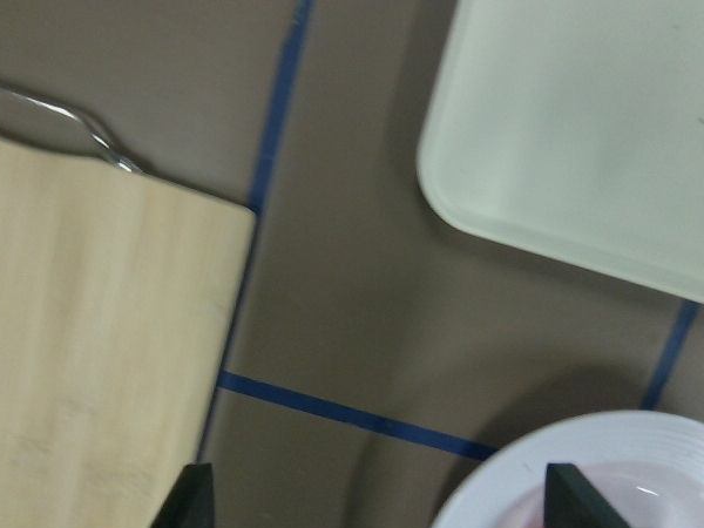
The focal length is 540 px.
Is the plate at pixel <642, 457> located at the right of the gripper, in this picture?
yes
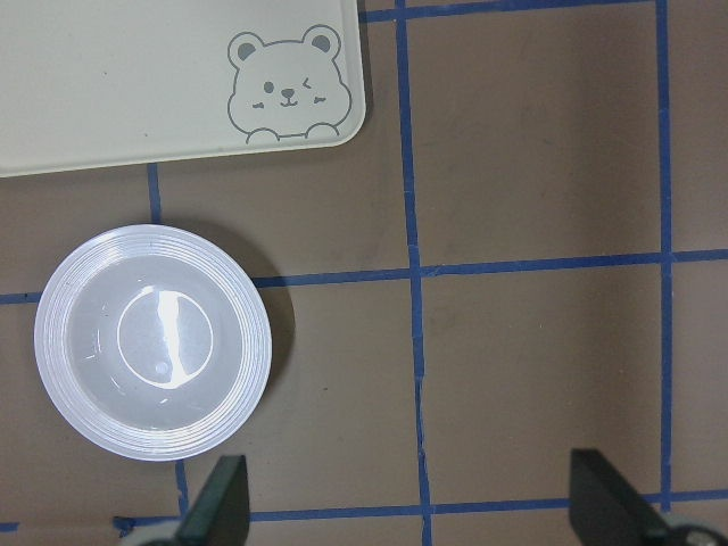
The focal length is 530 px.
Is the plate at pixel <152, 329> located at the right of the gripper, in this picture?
no
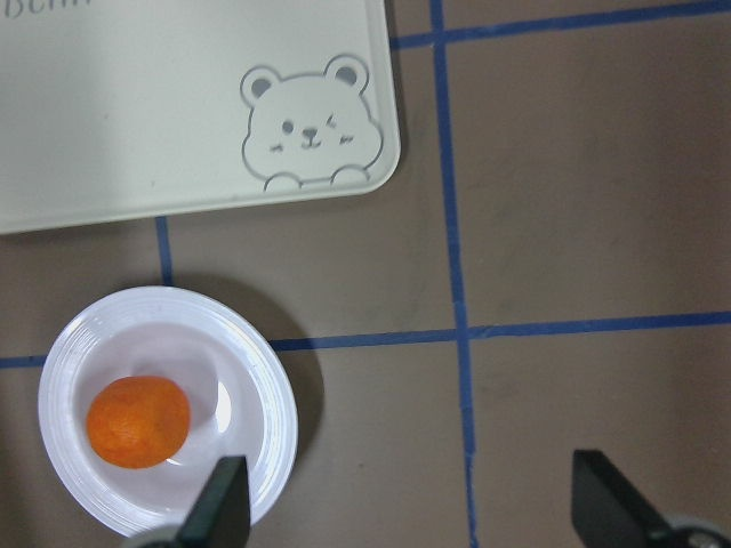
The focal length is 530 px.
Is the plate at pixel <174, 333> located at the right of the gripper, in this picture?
no
